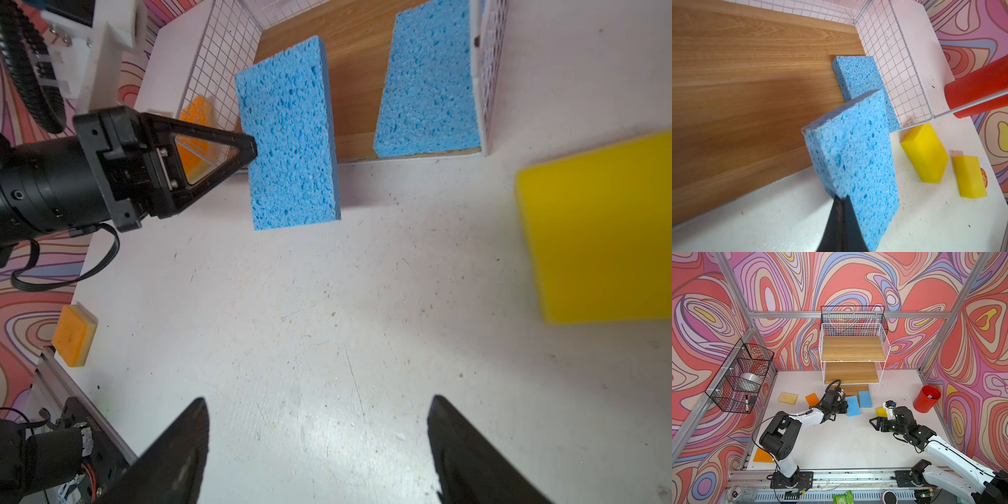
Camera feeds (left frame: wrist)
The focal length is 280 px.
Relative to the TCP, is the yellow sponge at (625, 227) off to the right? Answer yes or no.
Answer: yes
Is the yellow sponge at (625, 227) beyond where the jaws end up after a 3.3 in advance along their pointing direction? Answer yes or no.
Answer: no
